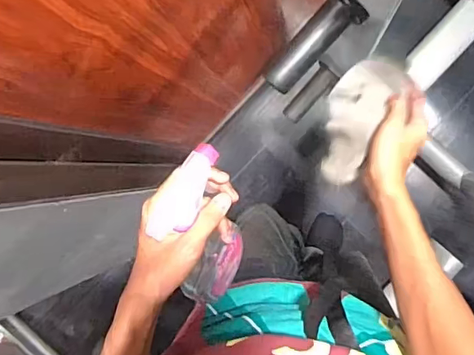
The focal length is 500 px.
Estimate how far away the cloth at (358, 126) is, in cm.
64.0
